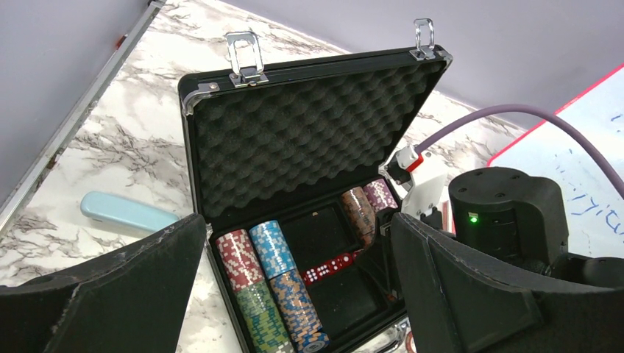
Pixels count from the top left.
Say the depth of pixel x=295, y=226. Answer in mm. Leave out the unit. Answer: 459
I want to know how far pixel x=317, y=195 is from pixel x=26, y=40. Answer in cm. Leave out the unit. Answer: 38.6
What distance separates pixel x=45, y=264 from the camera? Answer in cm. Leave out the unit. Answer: 35.3
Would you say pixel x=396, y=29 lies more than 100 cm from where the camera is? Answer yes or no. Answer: No
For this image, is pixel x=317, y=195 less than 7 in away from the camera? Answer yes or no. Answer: No
